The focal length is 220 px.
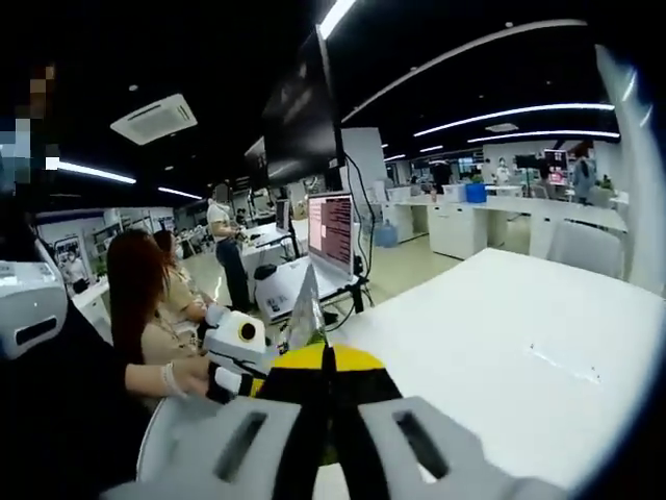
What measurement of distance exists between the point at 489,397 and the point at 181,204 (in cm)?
621.8

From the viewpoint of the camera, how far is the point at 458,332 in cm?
46.0

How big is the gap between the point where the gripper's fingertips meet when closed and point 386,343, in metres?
0.438

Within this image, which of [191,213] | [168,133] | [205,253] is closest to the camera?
[168,133]

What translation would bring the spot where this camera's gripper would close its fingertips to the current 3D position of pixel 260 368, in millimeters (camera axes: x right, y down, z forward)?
(-100, 96, 113)

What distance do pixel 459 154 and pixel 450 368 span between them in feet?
19.533

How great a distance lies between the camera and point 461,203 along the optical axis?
231.8 cm

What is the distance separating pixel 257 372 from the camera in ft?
0.737

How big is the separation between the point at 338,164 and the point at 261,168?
4.104 ft

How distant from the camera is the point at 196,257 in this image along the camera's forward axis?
5.045 m

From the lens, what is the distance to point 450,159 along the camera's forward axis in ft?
15.725

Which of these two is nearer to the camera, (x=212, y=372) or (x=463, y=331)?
(x=212, y=372)

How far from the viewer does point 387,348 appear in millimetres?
486

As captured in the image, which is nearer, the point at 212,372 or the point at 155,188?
the point at 212,372

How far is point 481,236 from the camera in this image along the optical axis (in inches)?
90.50

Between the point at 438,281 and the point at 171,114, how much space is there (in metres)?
2.931

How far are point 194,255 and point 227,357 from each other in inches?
234.55

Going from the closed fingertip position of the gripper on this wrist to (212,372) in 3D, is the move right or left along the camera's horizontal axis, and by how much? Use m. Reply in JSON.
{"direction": "left", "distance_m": 0.150}

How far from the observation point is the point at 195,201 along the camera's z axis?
4.743 metres

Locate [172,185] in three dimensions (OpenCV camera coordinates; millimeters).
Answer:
(-3895, -1568, 4204)

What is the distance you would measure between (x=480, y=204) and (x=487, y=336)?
231.3 centimetres

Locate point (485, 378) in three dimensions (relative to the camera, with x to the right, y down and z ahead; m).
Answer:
(0.309, 0.257, 0.298)

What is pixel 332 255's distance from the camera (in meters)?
0.687

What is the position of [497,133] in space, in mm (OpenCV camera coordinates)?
(4068, -2815, 3598)

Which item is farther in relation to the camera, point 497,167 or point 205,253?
point 205,253

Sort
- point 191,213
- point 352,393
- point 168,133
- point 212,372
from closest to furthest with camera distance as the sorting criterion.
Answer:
point 352,393, point 212,372, point 168,133, point 191,213

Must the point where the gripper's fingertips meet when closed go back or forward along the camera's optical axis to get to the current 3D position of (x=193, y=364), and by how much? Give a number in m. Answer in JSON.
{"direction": "forward", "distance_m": 0.095}
